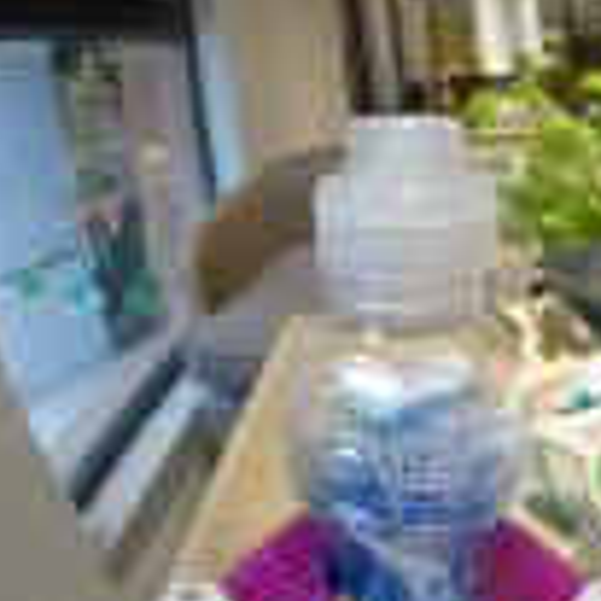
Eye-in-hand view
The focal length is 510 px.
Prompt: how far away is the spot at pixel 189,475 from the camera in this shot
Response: About 119.9 centimetres.

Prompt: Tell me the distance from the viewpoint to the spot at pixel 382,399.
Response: About 9.0 centimetres.

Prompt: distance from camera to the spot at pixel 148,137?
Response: About 146.5 centimetres.

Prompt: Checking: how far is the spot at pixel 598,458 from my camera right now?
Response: About 23.4 centimetres.

